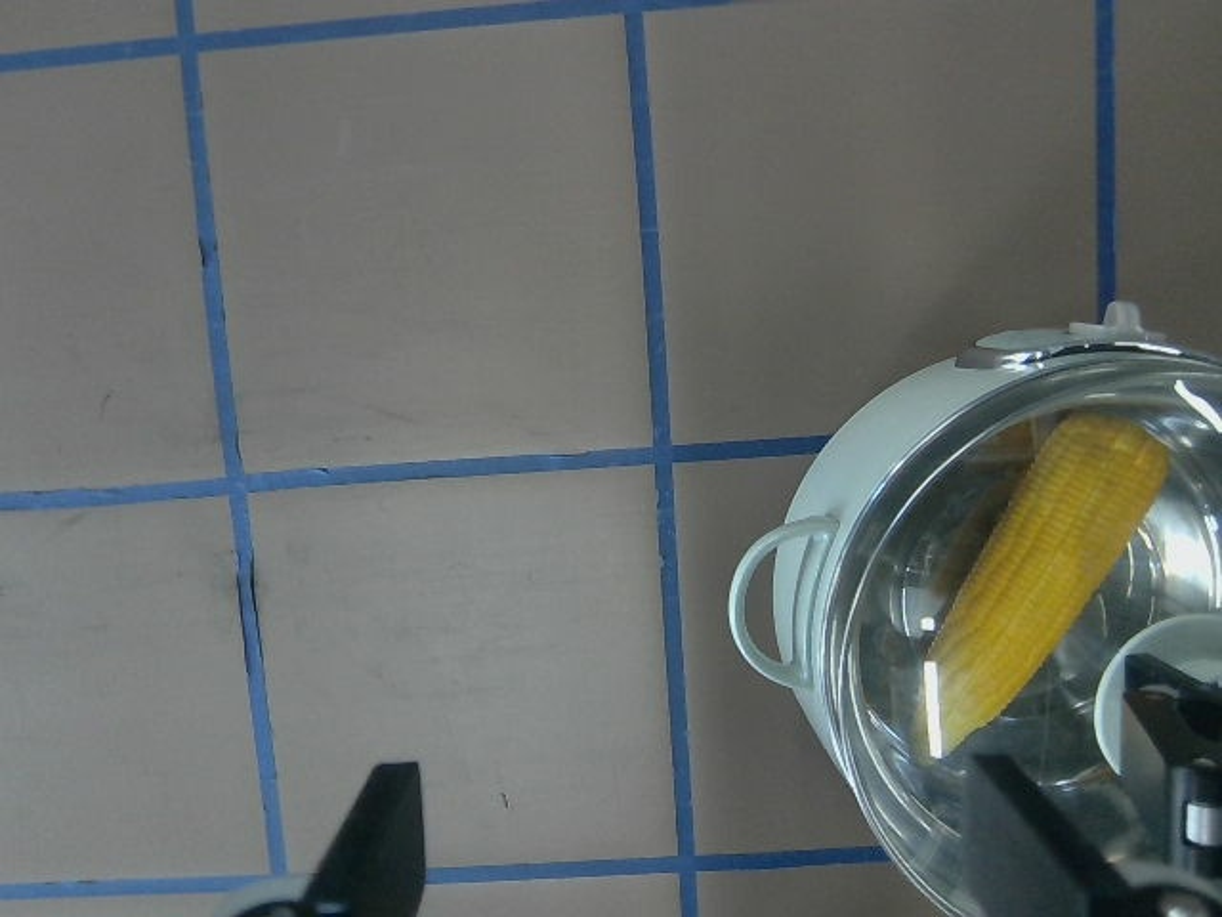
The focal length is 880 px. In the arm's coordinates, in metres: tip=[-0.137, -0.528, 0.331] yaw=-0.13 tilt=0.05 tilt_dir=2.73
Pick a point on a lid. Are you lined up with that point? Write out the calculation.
Lid: pixel (936, 686)
Going straight down, the gripper lands at: (665, 510)
Error right in the image: about 0.126 m
Error up in the image: about -0.072 m
Image right, in the arm's axes = (cos(yaw), sin(yaw)) = (cos(-0.13), sin(-0.13)) = (0.992, -0.130)
Image up, in the arm's axes = (-sin(yaw), cos(yaw)) = (0.130, 0.992)
Move = error right * image right + error up * image up = 0.126 * (0.992, -0.130) + (-0.072) * (0.130, 0.992) = (0.116, -0.088) m
Target = tip + move = (-0.137, -0.528) + (0.116, -0.088) = (-0.021, -0.616) m
Length of the move = sqrt(0.116^2 + (-0.088)^2) = 0.146 m
Lined up (within 0.02 m)? 0.146 >= 0.02, so no
